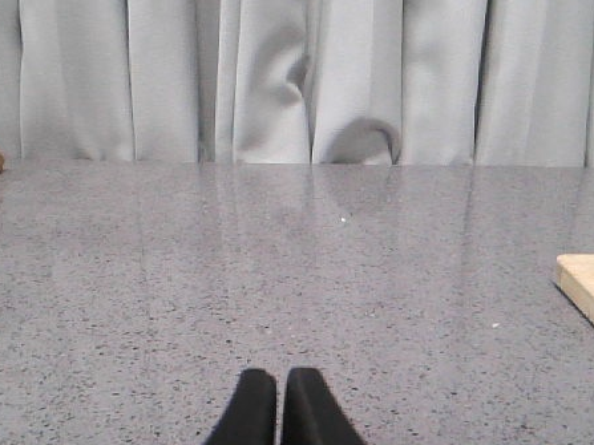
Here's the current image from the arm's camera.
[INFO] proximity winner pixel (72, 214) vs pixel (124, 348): pixel (124, 348)
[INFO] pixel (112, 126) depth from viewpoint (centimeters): 72.5
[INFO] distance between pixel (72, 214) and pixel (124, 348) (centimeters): 24.7
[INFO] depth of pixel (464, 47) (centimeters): 68.8
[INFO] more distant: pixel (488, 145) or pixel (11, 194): pixel (488, 145)
